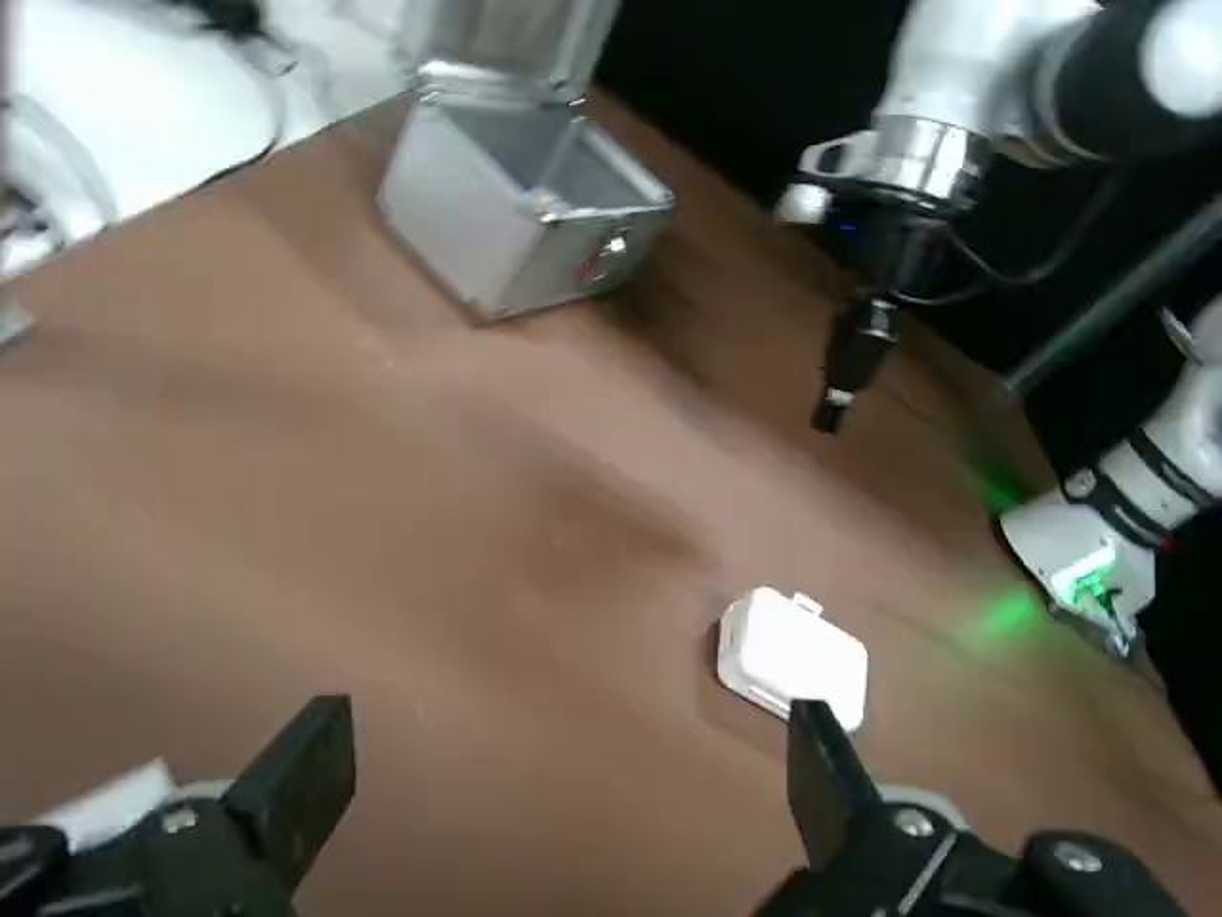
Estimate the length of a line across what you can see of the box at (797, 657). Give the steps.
Actual size ≈ 11.4 cm
Edges: (715, 641), (867, 671)
Apparent size = √((867 − 715)² + (671 − 641)²) = 155 px
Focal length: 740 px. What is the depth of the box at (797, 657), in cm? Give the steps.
Distance = focal length × actual size / apparent size = 740 × 11.4 / 155 = 54.4 cm
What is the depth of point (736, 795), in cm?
46.5
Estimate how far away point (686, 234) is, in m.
1.091
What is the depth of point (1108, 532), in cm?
87.2
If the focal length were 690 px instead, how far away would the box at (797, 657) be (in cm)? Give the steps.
Distance = focal length × actual size / apparent size = 690 × 11.4 / 155 = 50.7 cm
